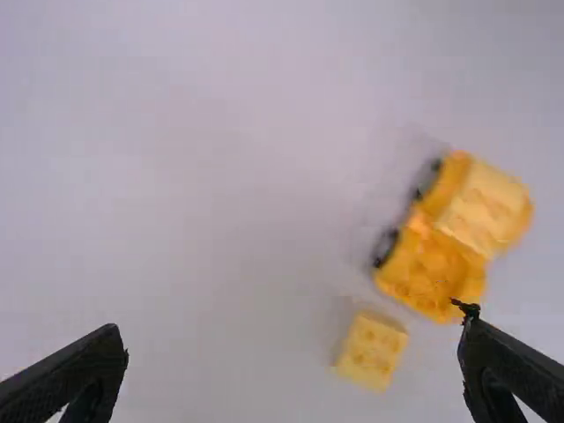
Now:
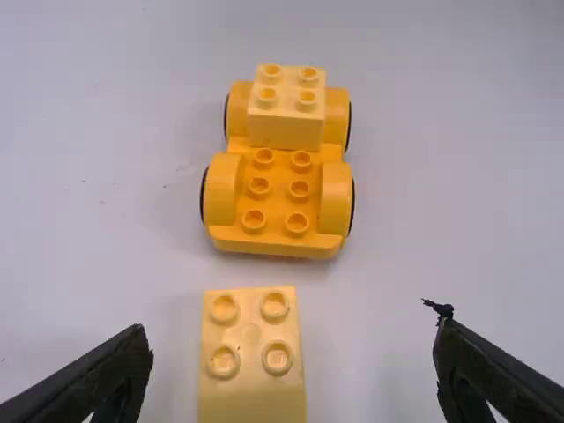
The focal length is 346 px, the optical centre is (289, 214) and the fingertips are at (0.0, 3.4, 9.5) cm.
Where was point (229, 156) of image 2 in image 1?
[409, 234]
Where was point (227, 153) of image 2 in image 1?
[409, 229]
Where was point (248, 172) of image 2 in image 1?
[416, 252]
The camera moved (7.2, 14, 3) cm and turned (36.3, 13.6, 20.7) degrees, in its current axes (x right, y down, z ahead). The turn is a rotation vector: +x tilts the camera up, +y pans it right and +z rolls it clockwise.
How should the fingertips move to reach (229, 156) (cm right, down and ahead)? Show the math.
Same point in image 1: (409, 234)
Lens distortion: small
Without the rotation = (409, 234) rotated by (-36.3, -13.6, -20.7) degrees = (382, 442)
Shift in y = 442 - 156 = 286 px
Pixels from centre = 442 - 214 = 228 px
Depth = (focal length * move down - pixels from centre * move ahead) / shift = (346 * 14 - 228 * 3) / 286 = (4844 - 684) / 286 = 4160 / 286 = 14.5 cm
Right of the camera = (x - centre x) * depth / focal length = (229 - 289) * 14.5 / 346 = -2.5 cm
Down from the camera = (y - centre y) * depth / focal length = (156 - 214) * 14.5 / 346 = -2.4 cm
Offset = (right, down, depth) - fingertips = (-2.5, -2.4, 14.5) - (0.0, 3.4, 9.5) = (-2.5, -5.8, 5.0) cm
If I closed now, would that point be between the fingertips? no
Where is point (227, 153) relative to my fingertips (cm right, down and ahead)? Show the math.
Same point in image 1: (409, 229)
Lens distortion: small
Without the rotation = (409, 229) rotated by (-36.3, -13.6, -20.7) degrees = (379, 436)
Shift in y = 436 - 153 = 283 px
Pixels from centre = 436 - 214 = 222 px
Depth = (focal length * move down - pixels from centre * move ahead) / shift = (346 * 14 - 222 * 3) / 283 = (4844 - 666) / 283 = 4178 / 283 = 14.8 cm
Right of the camera = (x - centre x) * depth / focal length = (227 - 289) * 14.8 / 346 = -2.7 cm
Down from the camera = (y - centre y) * depth / focal length = (153 - 214) * 14.8 / 346 = -2.6 cm
Offset = (right, down, depth) - fingertips = (-2.7, -2.6, 14.8) - (0.0, 3.4, 9.5) = (-2.7, -6.0, 5.3) cm
If I closed now, would that point be between the fingertips? no
